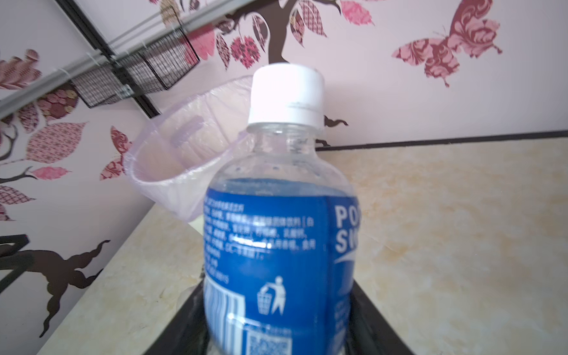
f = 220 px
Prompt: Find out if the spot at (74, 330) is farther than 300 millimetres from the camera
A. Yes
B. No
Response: A

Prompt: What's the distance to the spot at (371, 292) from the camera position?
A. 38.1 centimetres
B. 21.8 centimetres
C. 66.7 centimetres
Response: A

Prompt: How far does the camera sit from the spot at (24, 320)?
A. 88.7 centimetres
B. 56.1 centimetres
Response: B

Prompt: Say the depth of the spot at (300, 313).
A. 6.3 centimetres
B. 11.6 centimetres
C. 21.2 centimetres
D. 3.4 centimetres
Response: A

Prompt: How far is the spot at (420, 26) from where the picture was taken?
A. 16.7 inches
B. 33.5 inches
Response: A

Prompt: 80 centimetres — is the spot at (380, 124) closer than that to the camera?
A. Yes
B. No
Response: A

